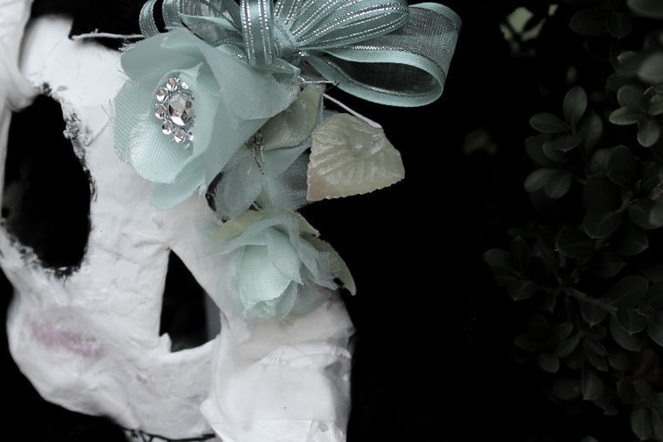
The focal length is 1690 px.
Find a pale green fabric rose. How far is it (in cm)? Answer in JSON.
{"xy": [213, 111], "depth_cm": 72.1}
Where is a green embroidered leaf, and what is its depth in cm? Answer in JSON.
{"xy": [351, 160], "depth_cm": 73.2}
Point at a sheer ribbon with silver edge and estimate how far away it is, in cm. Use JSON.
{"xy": [322, 20], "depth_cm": 74.6}
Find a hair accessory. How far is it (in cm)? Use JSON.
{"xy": [271, 97], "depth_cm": 72.5}
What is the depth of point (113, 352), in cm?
82.3
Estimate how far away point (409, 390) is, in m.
0.769
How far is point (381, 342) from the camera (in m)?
0.772
